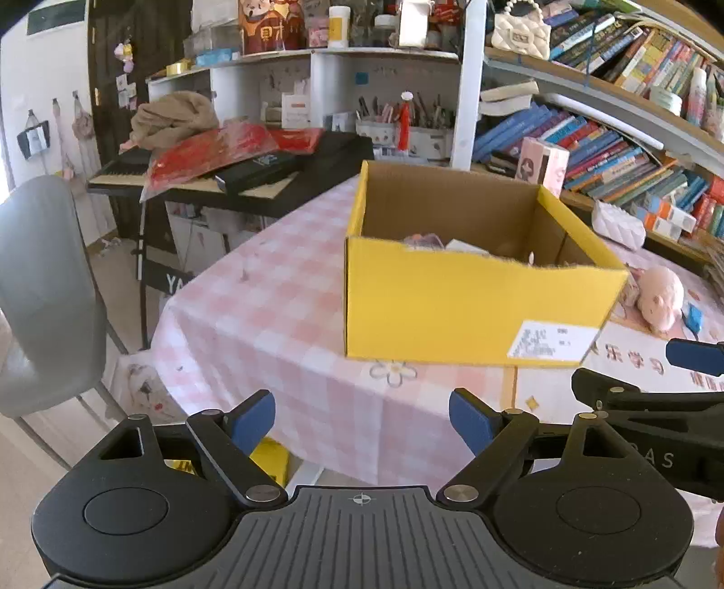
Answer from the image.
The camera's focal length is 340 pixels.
Input: I'd like to know the distance between point (559, 72) and point (400, 29). I need it in cm.
Output: 34.1 cm
Input: Depth reading at point (559, 72)? I need it in cm.
Output: 48.4 cm
Input: What's the distance to point (126, 336) from the camera position? I need it in cm.
Output: 129.6 cm
Input: Distance of point (400, 29) from the lens? I need it in cm.
Output: 48.8 cm
